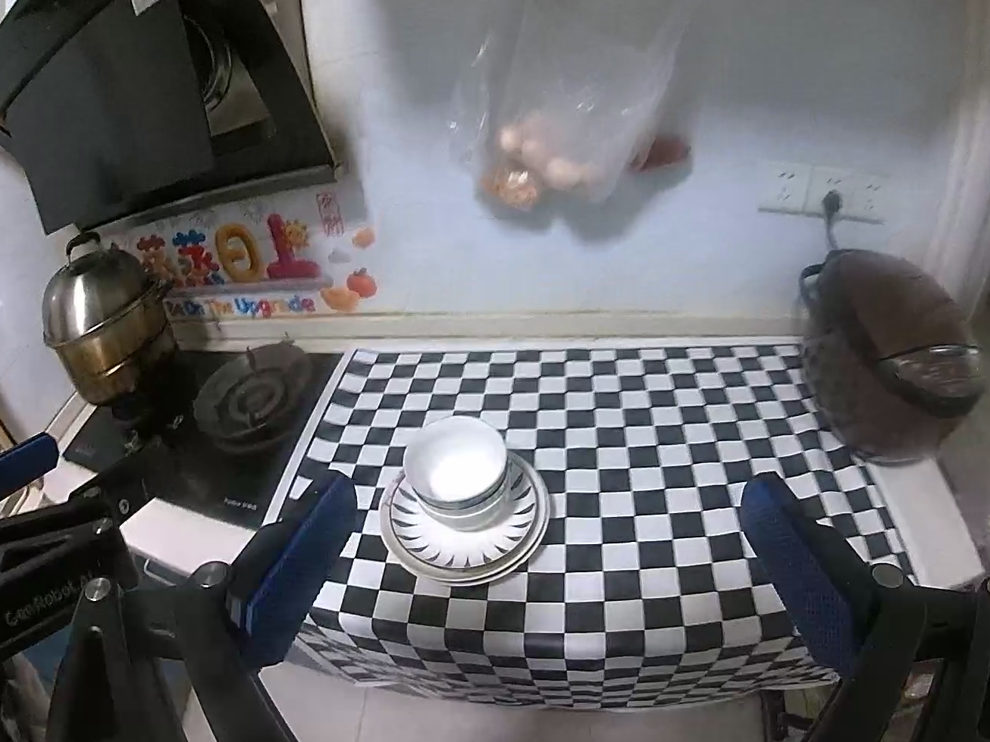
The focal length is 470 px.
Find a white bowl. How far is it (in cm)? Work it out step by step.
Position in the image: (455, 463)
Opposite edges: (410, 484), (505, 447)
Apparent size = √((505 − 410)² + (484 − 447)²) = 102 px
Real size ≈ 11.3 cm
Depth = focal length × real size ÷ apparent size = 470 × 11.3 ÷ 102 = 52.1 cm
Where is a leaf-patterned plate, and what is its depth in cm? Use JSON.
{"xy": [438, 552], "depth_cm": 50.7}
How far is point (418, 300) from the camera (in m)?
0.883
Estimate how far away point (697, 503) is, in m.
0.574
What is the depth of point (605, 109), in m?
0.569
